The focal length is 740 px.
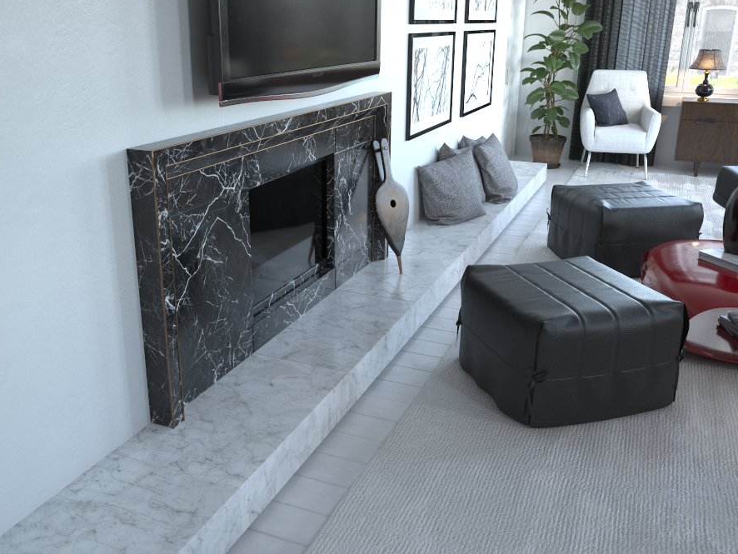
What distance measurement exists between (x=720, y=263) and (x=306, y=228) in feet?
5.36

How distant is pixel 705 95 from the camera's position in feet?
19.5

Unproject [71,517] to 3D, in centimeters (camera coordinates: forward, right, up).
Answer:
(166, -67, -54)

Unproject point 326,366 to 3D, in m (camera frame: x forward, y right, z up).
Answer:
(2.40, -0.14, -0.29)

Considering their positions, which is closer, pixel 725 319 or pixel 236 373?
pixel 236 373

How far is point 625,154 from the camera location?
654cm

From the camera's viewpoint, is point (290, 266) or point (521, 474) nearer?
point (521, 474)

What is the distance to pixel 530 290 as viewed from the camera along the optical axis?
2.47 meters

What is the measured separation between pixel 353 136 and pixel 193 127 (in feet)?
3.56

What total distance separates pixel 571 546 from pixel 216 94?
147 centimetres

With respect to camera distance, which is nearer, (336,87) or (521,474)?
(521,474)

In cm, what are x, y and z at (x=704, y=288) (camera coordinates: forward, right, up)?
(276, 124, -4)

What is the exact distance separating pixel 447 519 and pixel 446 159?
2582 mm

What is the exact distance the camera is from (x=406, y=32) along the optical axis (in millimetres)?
3554

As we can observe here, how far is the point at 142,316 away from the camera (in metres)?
1.95

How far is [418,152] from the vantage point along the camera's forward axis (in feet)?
13.1

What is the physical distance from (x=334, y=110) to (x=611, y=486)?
158 centimetres

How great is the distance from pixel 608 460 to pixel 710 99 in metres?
4.85

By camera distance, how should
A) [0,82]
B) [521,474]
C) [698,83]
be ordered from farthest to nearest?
1. [698,83]
2. [521,474]
3. [0,82]

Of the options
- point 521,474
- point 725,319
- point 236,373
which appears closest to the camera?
point 521,474

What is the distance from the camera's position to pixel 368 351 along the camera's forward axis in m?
2.51

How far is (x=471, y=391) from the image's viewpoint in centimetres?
257

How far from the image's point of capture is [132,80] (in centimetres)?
178
